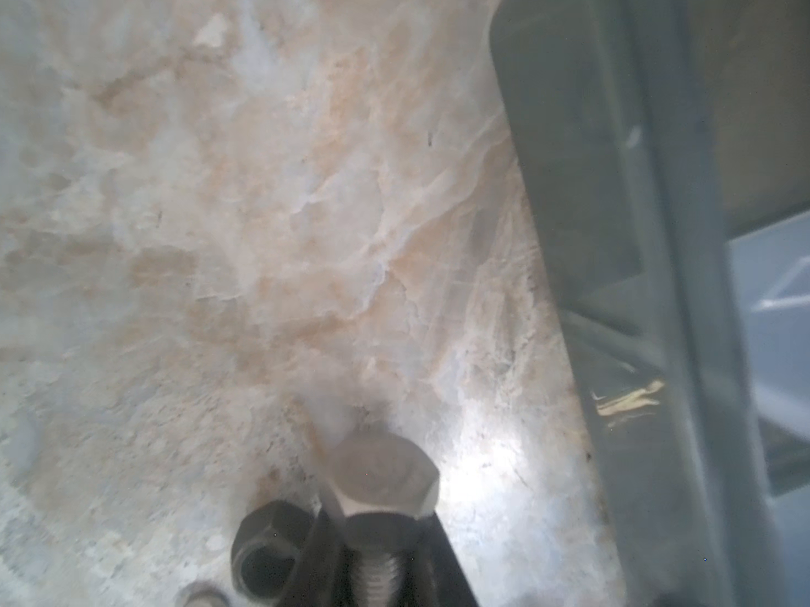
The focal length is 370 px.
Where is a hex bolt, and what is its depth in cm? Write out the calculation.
Position in the image: (375, 514)
Endpoints: (321, 499), (419, 537)
Apparent span = √((419 - 321)² + (537 - 499)²) = 105 px
True span ≈ 2.2 cm
Distance from the camera = focal length · true span / apparent span = 370 · 2.2 / 105 = 7.8 cm
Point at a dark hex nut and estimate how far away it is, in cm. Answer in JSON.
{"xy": [272, 530], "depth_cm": 9.4}
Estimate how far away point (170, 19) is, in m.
0.080
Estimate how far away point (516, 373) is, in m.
0.097
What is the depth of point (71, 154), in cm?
8.5
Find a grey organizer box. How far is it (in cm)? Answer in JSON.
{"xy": [709, 76], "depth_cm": 8.1}
